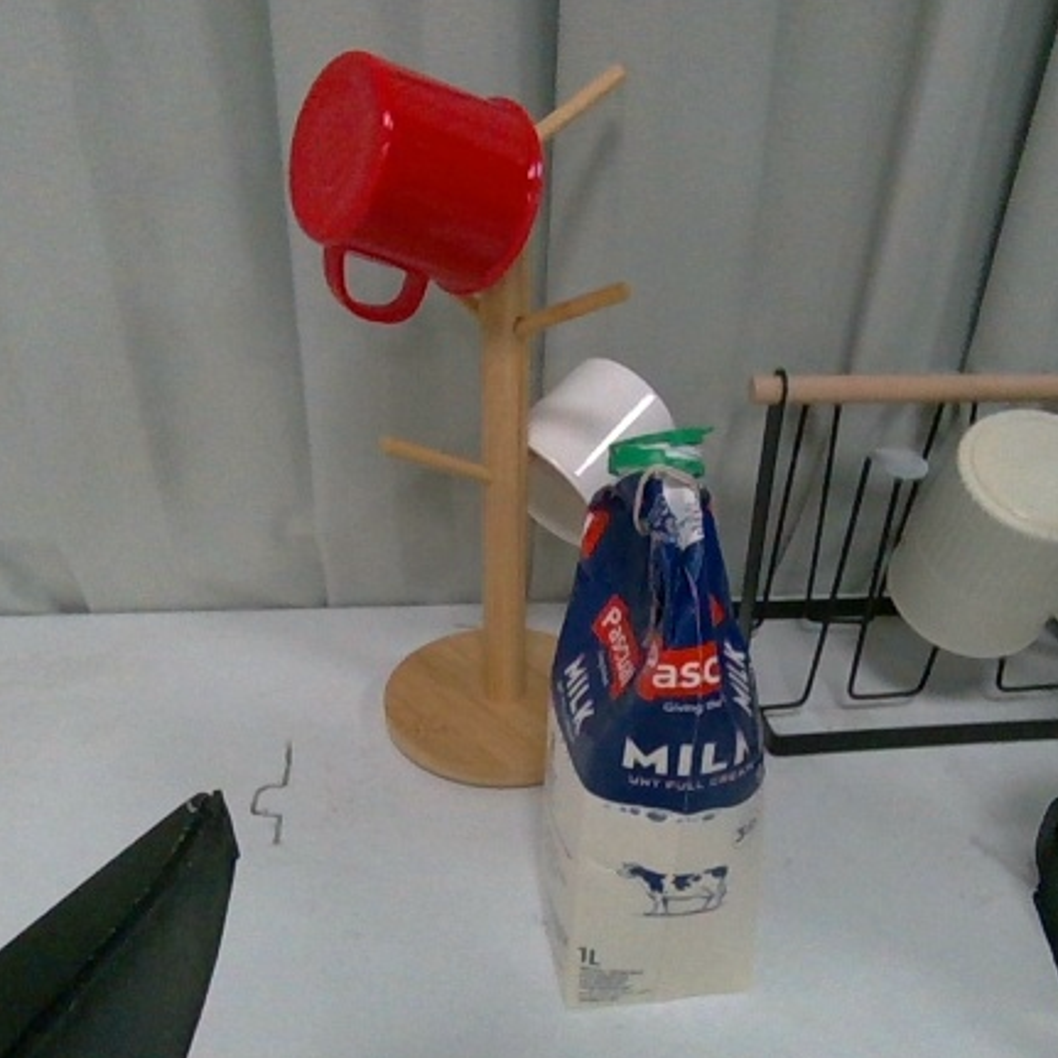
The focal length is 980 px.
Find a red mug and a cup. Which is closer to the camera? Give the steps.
Red mug: at (416, 175), depth: about 33.0 cm
Cup: at (1027, 501), depth: about 41.4 cm
Compare the depths: 33.0 < 41.4
Closer: red mug
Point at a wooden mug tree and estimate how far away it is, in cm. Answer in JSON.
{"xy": [470, 693], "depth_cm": 52.0}
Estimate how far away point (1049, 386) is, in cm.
47.9
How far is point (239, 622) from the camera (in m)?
0.605
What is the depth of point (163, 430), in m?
0.517
